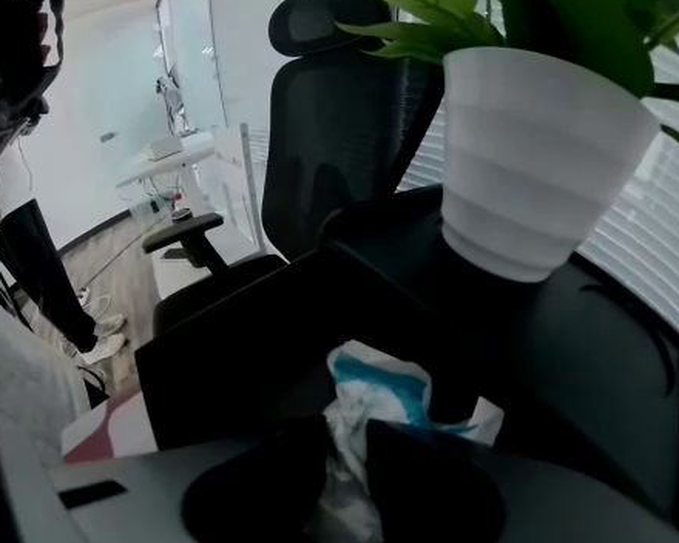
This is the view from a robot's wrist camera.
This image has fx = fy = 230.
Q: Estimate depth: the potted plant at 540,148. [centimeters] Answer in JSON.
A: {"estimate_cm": 6.5}
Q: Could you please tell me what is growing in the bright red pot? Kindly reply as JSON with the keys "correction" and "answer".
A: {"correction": "The pot is white, not bright red.", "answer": "A plant with green leaves is in it."}
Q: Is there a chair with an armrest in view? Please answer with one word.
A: Yes
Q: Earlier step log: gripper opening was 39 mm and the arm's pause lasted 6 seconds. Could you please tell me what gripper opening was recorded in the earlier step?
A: The recorded gripper opening was 39 mm.
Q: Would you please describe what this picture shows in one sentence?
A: A gripper holds a crumpled white-and-blue item in an office-like room with a potted plant, a black mesh-backed chair, window blinds and a person standing at the left.
